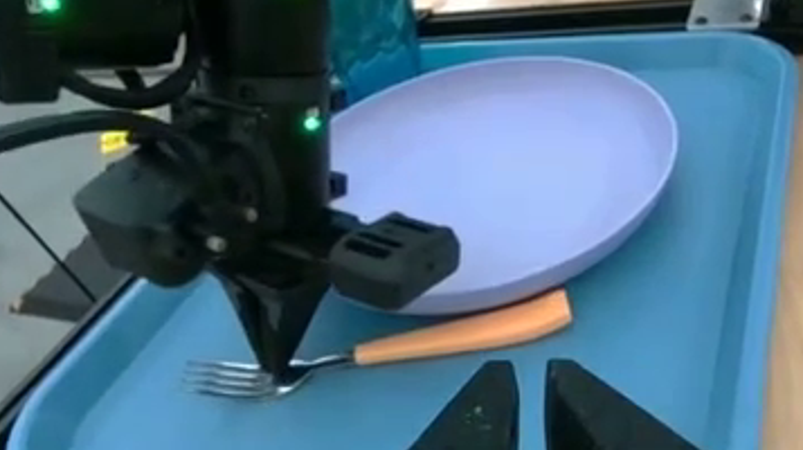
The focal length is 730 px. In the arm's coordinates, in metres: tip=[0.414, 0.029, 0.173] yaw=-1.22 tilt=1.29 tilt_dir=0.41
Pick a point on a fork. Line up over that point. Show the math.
Fork: at (379, 343)
Going straight down, the gripper lands: below the picture
Offset right in the picture ≈ -0.087 m
Offset up in the picture ≈ 0.207 m
Picture right, in the arm's axes = (cos(yaw), sin(yaw)) = (cos(-1.22), sin(-1.22)) = (0.344, -0.939)
Picture up, in the arm's axes = (-sin(yaw), cos(yaw)) = (0.939, 0.344)
Move = offset right * picture right + offset up * picture up = -0.087 * (0.344, -0.939) + 0.207 * (0.939, 0.344) = (0.164, 0.153) m
Target = tip + move = (0.414, 0.029) + (0.164, 0.153) = (0.578, 0.182) m
Distance to move = sqrt(0.164^2 + 0.153^2) = 0.224 m
Already lined up (within 0.02 m)? 0.224 >= 0.02, so no
